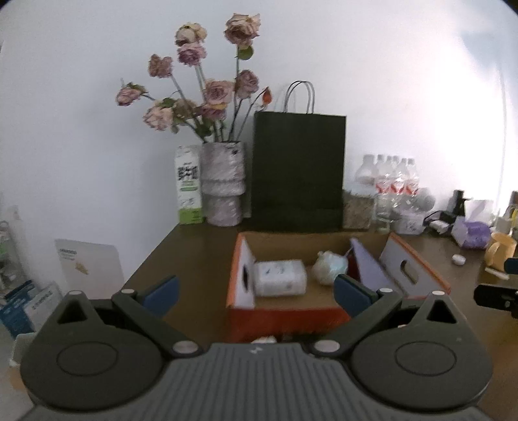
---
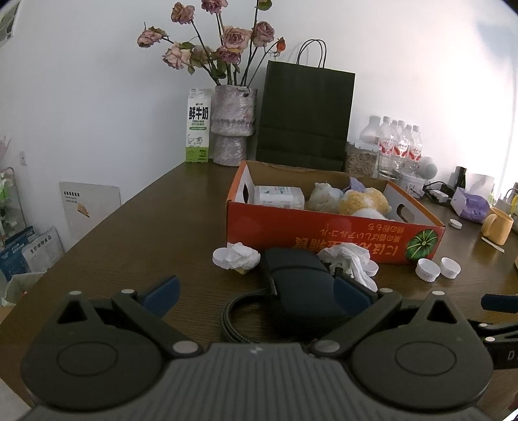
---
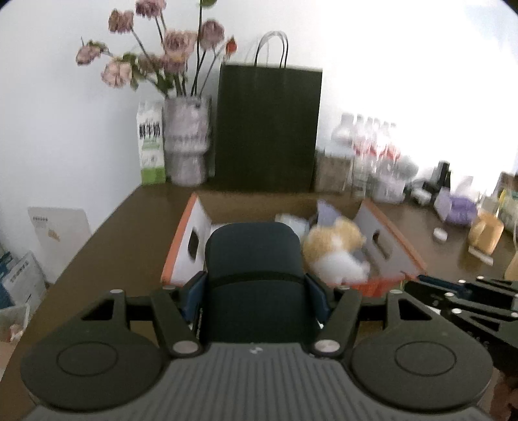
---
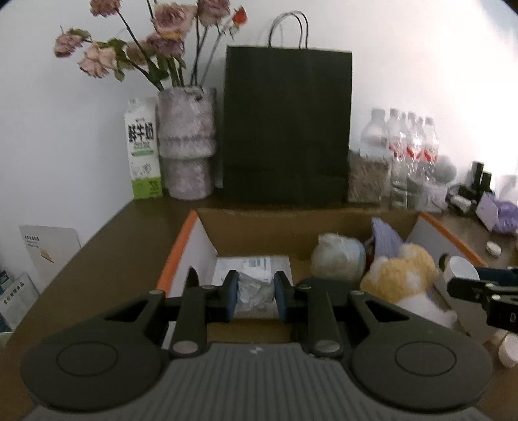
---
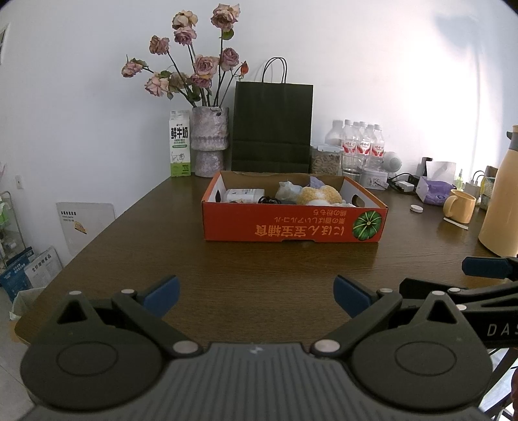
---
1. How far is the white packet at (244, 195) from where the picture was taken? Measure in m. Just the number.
0.506
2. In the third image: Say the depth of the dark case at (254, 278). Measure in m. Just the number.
0.134
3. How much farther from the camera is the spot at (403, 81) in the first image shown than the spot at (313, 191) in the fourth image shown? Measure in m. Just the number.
0.124
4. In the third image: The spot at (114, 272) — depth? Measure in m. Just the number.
0.328
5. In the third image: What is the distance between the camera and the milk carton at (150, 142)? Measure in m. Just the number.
0.594
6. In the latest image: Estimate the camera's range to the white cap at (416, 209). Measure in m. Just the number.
0.588
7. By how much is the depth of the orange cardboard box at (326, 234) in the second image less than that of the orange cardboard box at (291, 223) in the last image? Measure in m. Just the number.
0.103
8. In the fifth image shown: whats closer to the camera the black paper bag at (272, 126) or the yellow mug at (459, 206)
yellow mug
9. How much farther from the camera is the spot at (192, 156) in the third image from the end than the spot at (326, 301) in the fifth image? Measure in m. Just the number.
0.327
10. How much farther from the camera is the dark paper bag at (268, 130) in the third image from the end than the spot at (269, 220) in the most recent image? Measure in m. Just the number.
0.177
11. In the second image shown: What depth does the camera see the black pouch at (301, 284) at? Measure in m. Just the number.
0.206
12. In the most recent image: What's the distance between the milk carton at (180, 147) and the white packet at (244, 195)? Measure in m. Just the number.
0.418
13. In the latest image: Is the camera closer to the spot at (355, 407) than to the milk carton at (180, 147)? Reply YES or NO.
YES
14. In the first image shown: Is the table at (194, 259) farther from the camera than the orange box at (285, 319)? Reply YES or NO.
YES
